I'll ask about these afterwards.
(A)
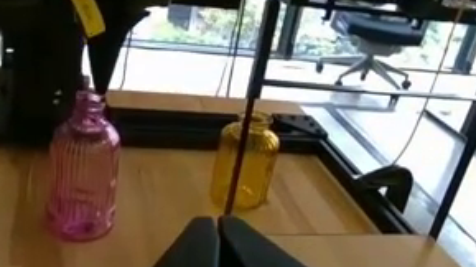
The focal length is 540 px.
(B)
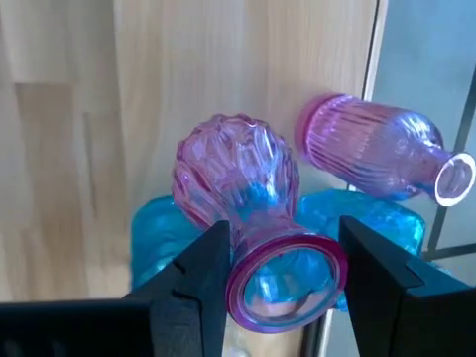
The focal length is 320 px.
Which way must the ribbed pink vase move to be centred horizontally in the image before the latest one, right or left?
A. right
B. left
A
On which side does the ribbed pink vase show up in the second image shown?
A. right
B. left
A
